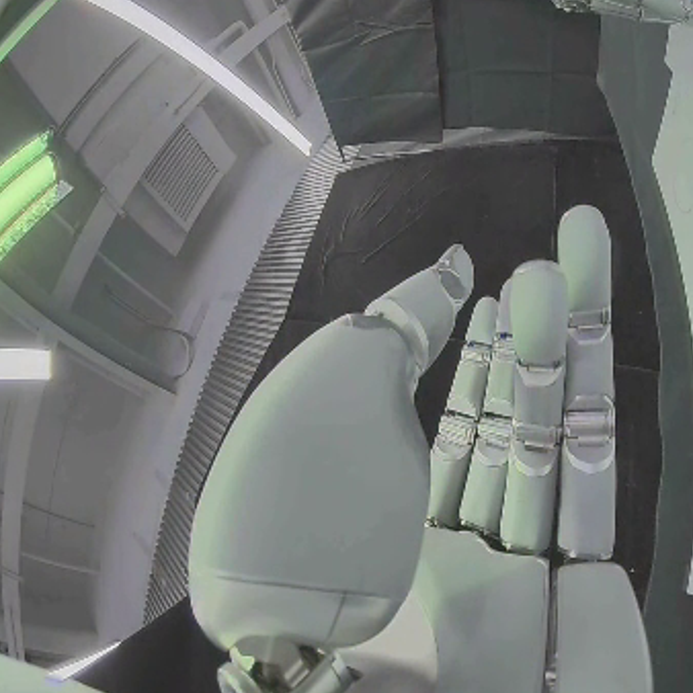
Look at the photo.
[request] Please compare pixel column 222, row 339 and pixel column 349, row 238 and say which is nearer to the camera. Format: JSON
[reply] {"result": "pixel column 349, row 238"}
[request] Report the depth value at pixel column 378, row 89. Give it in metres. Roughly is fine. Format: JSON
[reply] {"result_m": 1.1}
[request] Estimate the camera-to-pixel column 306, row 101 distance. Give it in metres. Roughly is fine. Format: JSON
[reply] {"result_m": 2.2}
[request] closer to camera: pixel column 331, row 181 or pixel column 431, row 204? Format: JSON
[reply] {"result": "pixel column 431, row 204"}
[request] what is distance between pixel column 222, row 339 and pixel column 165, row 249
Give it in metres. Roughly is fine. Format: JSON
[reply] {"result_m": 0.7}
